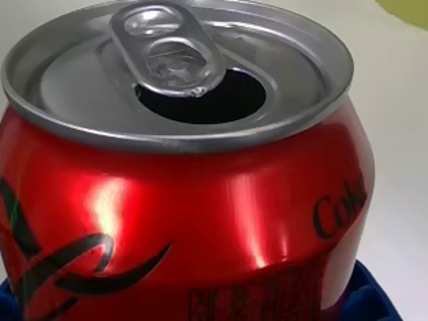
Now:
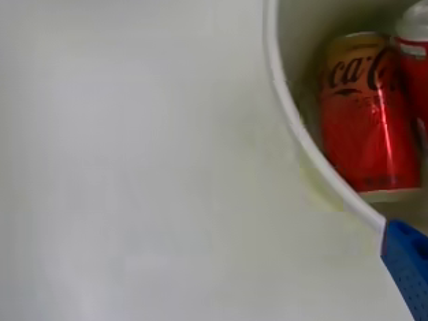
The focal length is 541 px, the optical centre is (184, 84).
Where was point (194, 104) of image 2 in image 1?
out of view
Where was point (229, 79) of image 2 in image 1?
out of view
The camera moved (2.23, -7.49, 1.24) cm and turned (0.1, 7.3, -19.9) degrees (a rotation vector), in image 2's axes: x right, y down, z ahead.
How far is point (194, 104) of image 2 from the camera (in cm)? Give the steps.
In image 1: out of view, so can't triangulate
Estimated depth ≈ 46.6 cm
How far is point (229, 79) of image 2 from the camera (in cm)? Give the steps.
In image 1: out of view, so can't triangulate
Estimated depth ≈ 46.8 cm
